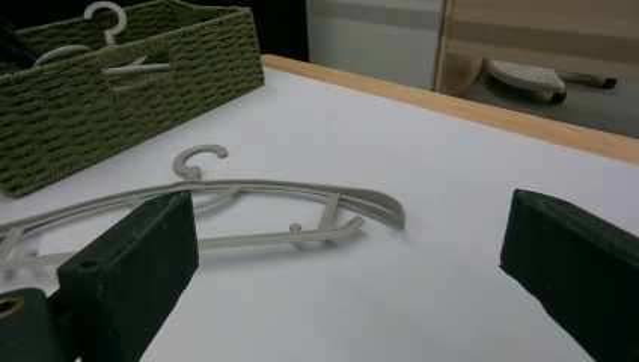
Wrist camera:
**Question:** Is the spot at pixel (183, 77) at a shallower depth than the spot at pixel (507, 88)? Reply YES or NO.
**Answer:** YES

**Question:** Which one is farther, camera-wise: the spot at pixel (501, 192) or the spot at pixel (587, 332)?
**Answer:** spot at pixel (501, 192)

**Question:** From this vantage point, how far off is the spot at pixel (238, 230), in cm?
**Answer:** 30.3

**Question:** What's the distance to the spot at pixel (122, 73) from the camera position, in cm?
**Answer:** 43.5

**Question:** what is distance between the spot at pixel (183, 77) and the spot at pixel (238, 230)
(in cm)
**Answer:** 26.7

